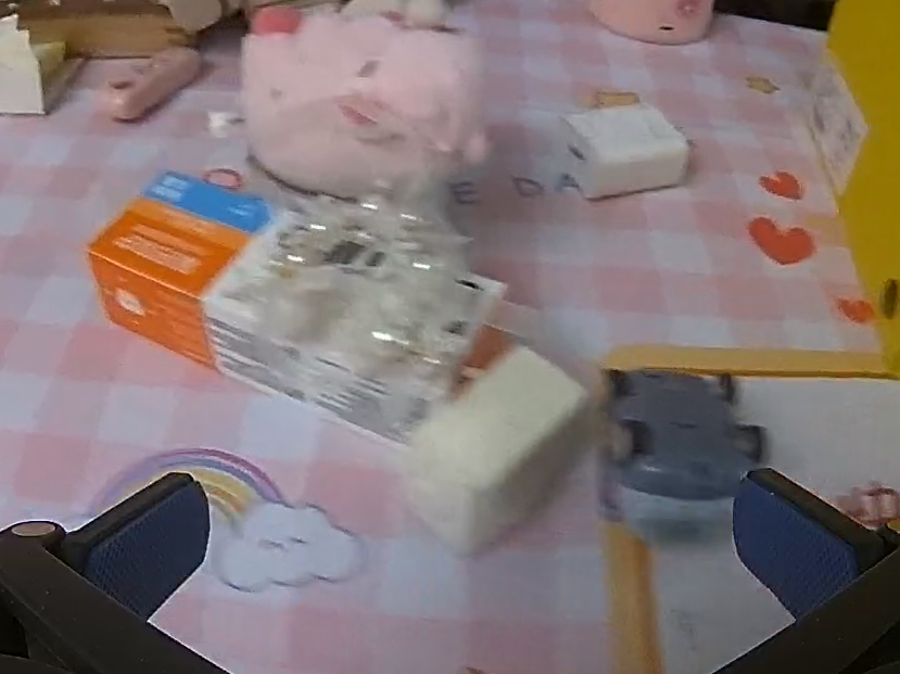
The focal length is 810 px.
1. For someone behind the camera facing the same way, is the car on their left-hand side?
no
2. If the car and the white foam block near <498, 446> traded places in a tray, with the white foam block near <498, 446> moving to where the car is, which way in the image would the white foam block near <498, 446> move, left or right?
right
